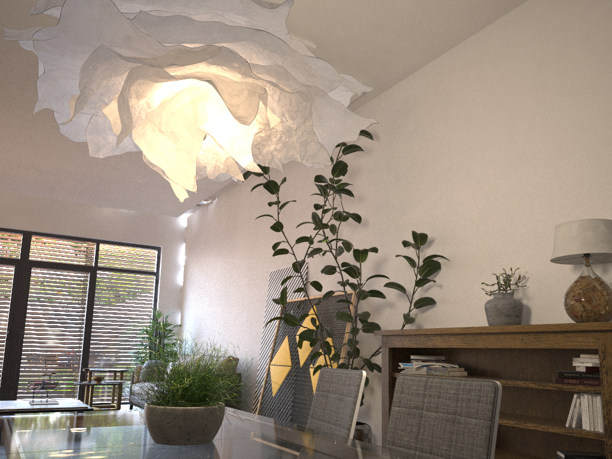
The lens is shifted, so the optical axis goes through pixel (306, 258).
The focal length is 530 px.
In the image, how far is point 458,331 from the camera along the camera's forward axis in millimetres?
3473

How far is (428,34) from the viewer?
429 centimetres

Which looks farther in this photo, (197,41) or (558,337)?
(558,337)

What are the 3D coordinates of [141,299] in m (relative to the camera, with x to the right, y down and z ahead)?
(-3.07, 0.76, 9.90)

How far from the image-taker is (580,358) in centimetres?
284

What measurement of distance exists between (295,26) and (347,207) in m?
1.96

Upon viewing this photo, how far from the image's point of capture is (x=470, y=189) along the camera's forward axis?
163 inches

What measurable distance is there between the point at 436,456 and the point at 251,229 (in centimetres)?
629

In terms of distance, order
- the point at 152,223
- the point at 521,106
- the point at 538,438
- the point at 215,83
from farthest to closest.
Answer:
the point at 152,223 → the point at 521,106 → the point at 538,438 → the point at 215,83

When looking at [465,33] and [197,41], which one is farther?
[465,33]

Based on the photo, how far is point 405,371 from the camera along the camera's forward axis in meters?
3.99

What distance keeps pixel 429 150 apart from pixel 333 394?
2932 millimetres

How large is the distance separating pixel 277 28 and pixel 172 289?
9.03 meters

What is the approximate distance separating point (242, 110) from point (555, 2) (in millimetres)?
3189

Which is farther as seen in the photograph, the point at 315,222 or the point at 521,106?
the point at 315,222

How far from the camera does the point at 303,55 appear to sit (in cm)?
141

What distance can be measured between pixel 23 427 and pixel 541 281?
10.1ft

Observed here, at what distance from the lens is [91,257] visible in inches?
376

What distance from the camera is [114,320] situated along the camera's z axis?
9596mm

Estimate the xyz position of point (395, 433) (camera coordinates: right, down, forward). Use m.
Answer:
(0.29, 0.57, 1.73)

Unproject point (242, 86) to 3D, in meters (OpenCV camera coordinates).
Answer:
(-0.18, -0.48, 1.48)

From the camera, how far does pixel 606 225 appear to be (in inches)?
115

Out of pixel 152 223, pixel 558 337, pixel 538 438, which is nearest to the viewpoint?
pixel 558 337
